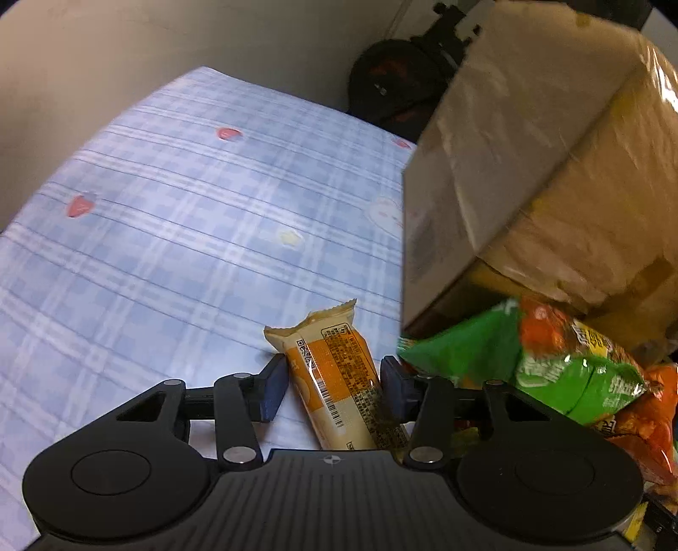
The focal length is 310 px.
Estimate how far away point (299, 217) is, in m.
0.259
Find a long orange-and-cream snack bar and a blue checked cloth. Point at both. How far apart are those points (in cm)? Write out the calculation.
Long orange-and-cream snack bar: at (334, 373), depth ≈ 13.8 cm
Blue checked cloth: at (170, 237), depth ≈ 20.7 cm
Gap in the image plane ≈ 14.2 cm
Depth gap = 20.7 - 13.8 = 6.9 cm
Total distance = √(gap in the image plane² + depth gap²) = √(14.2² + 6.9²) = 15.8 cm
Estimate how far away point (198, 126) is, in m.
0.293
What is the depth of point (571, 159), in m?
0.094
